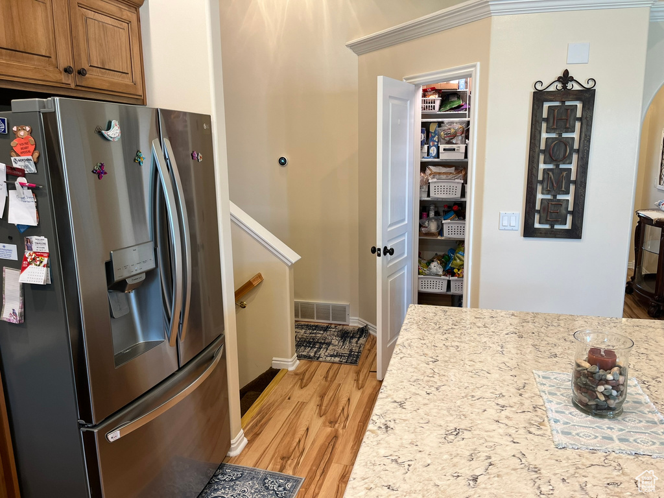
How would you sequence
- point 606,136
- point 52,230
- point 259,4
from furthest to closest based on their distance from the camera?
1. point 259,4
2. point 606,136
3. point 52,230

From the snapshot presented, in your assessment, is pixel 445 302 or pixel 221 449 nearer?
pixel 221 449

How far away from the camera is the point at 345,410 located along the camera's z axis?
9.81 ft

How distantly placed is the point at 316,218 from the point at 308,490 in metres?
2.61

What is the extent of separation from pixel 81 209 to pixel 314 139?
9.91 ft

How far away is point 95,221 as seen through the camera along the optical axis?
1544 millimetres

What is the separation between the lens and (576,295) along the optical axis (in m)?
3.01

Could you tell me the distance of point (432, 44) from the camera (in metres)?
3.24

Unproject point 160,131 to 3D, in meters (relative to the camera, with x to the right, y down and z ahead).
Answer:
(-0.64, -0.44, 1.81)

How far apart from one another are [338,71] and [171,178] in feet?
8.81

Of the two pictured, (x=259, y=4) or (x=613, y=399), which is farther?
(x=259, y=4)

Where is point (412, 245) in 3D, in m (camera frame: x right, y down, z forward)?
(0.62, -0.03, 3.76)

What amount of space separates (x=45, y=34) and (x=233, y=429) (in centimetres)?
195

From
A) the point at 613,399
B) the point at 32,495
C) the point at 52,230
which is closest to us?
the point at 613,399

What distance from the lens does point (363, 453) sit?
1.08 metres

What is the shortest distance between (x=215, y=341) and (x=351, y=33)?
2926 mm

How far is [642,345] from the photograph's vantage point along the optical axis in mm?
1605

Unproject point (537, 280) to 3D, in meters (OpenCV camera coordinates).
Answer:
(1.29, 0.20, 3.05)

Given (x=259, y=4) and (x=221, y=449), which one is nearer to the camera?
(x=221, y=449)

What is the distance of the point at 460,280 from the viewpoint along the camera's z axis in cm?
434

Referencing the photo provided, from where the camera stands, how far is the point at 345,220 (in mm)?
4387

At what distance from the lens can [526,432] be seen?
1.14 meters

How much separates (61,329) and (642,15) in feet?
10.4
